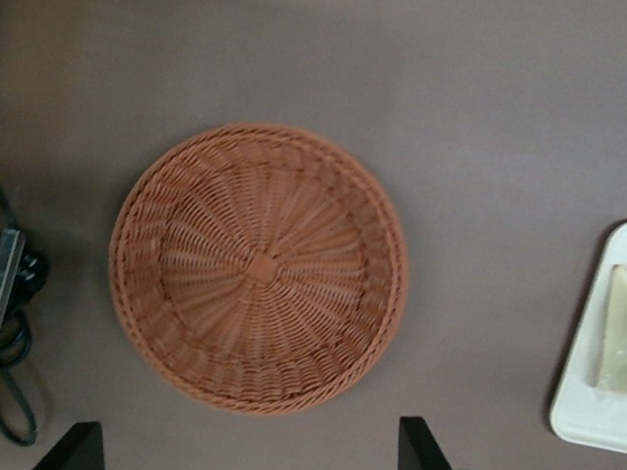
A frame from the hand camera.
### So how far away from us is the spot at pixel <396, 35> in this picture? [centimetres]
Approximately 51.8 cm.

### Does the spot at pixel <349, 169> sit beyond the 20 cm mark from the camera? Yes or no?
Yes.

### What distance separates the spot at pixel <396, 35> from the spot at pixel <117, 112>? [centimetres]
Approximately 29.9 cm.

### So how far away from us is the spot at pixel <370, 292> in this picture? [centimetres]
Approximately 53.1 cm.

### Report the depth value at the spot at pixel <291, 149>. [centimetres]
Approximately 48.8 cm.

